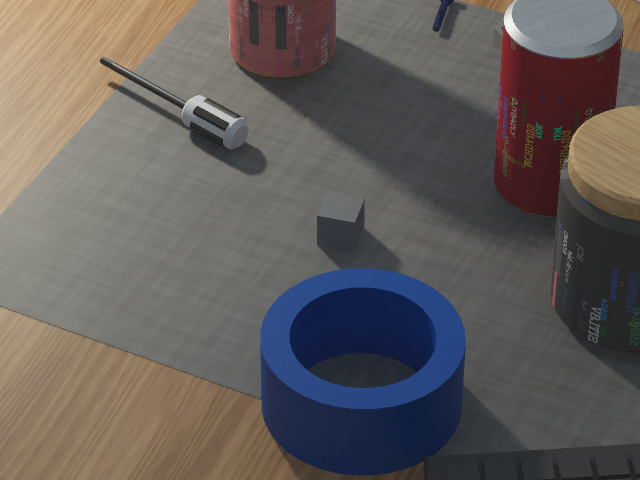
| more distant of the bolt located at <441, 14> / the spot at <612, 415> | The bolt located at <441, 14> |
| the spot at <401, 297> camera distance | 131 centimetres |
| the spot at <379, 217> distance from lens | 143 centimetres |
